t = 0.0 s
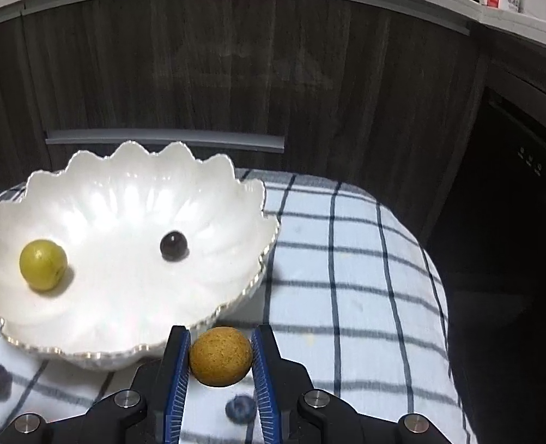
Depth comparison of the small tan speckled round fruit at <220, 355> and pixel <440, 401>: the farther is pixel <440, 401>.
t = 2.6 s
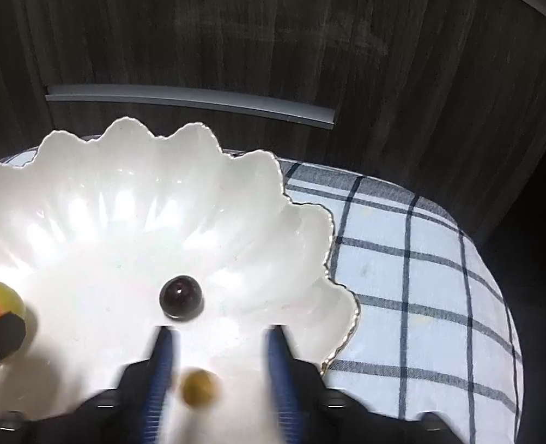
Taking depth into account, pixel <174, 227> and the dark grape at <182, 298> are 7.4 centimetres apart.
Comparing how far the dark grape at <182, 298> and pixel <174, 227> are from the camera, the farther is pixel <174, 227>.
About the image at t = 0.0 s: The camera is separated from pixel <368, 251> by 36.4 centimetres.
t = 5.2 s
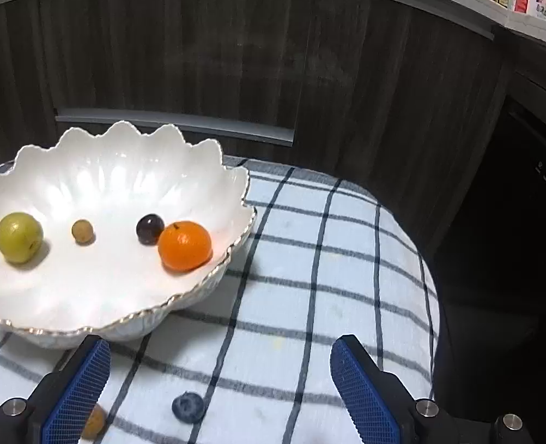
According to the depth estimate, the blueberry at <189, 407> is 18.7 centimetres from the camera.
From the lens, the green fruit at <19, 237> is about 23.3 centimetres away.
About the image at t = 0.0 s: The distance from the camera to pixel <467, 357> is 56.5 centimetres.
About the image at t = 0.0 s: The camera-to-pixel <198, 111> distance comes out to 66.2 centimetres.
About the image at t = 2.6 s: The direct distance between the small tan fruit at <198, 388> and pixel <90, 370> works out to 7.0 centimetres.
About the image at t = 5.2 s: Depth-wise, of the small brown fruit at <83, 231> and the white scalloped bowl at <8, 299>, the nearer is the white scalloped bowl.
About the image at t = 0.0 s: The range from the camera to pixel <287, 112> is 66.3 centimetres.
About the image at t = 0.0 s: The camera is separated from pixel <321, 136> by 69.4 centimetres.
